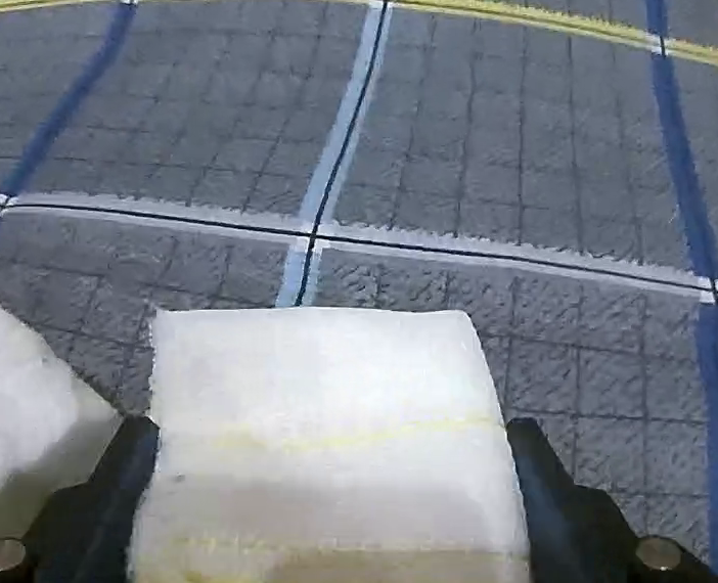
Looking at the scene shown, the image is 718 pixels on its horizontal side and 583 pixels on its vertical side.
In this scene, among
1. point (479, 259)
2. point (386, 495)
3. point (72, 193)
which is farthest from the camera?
point (72, 193)

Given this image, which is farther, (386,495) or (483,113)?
(483,113)

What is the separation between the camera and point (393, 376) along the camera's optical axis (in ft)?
0.374

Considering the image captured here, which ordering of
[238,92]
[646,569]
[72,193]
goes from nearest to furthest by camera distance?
[646,569] < [72,193] < [238,92]

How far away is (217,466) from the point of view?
97 millimetres

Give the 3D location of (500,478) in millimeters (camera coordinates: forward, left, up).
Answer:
(102, -24, -32)

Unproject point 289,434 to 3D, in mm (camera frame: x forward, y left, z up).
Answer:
(103, 11, -24)

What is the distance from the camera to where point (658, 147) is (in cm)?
17.5

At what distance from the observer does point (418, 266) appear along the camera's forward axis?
15.3 cm

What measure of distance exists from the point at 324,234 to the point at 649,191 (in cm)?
9.3

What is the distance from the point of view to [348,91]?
193mm

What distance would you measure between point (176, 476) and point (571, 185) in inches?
5.04

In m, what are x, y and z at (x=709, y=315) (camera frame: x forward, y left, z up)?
(0.141, -0.088, -0.007)

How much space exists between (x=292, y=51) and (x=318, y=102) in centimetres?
2.9

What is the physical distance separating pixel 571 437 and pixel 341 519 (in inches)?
2.26

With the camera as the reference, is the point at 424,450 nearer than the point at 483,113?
Yes

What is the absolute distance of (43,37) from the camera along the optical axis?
225 millimetres

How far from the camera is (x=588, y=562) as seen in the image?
0.255 feet

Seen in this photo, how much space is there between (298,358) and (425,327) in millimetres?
26

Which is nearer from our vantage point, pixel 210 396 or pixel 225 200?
pixel 210 396

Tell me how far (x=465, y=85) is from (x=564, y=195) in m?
0.053

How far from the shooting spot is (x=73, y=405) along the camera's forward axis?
0.369 ft

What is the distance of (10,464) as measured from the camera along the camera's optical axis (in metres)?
0.101
